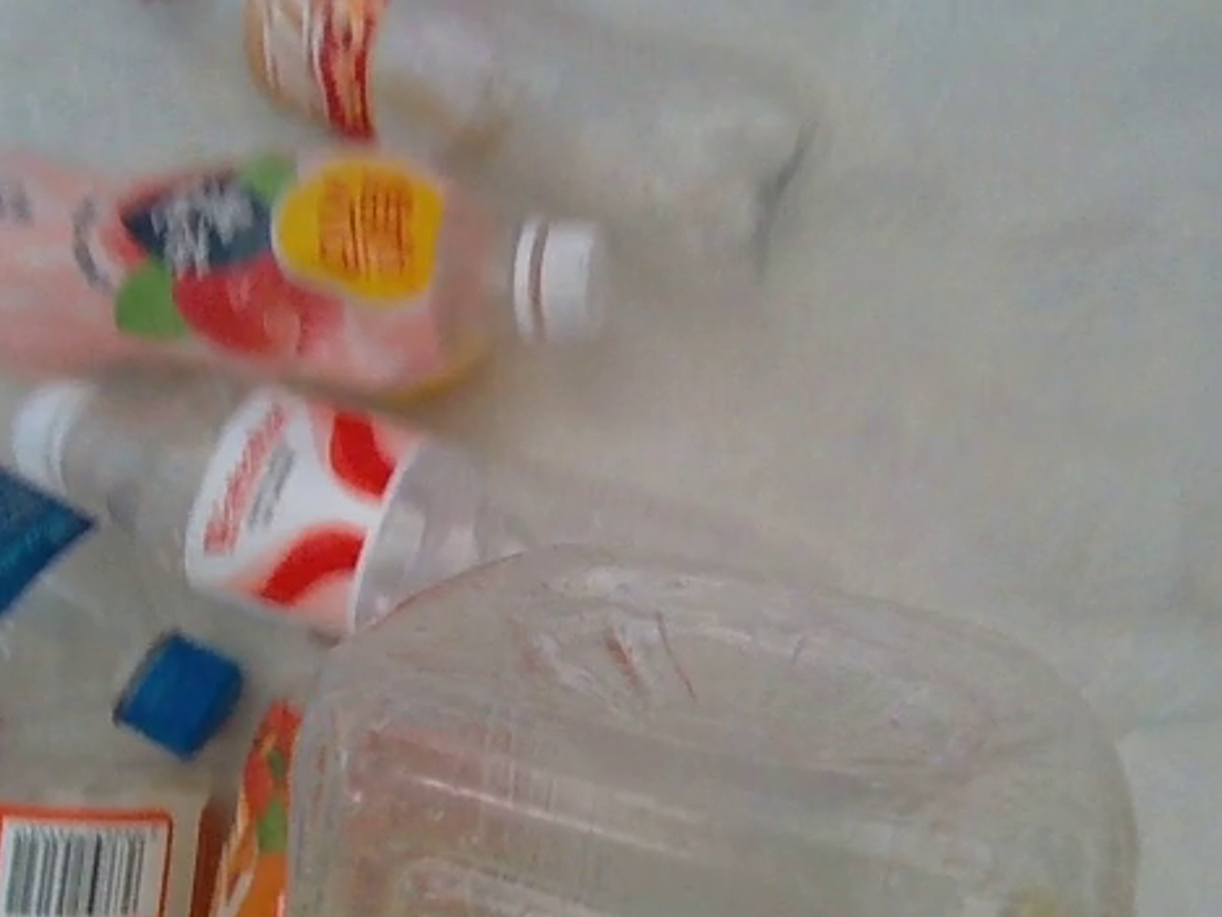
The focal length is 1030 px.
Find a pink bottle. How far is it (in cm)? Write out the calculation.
Location: (343, 270)
Edges: (240, 163), (240, 372)
Size in the image = 372 − 163 = 209 px
Real size ≈ 5.3 cm
Depth = focal length × real size / size in the image = 1030 × 5.3 / 209 = 26.1 cm
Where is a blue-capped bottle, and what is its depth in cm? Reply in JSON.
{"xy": [14, 607], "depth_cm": 25.5}
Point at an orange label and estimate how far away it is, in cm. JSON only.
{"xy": [58, 889], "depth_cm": 24.1}
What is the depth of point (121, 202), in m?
0.274
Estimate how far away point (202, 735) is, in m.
0.284
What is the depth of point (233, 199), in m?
0.261
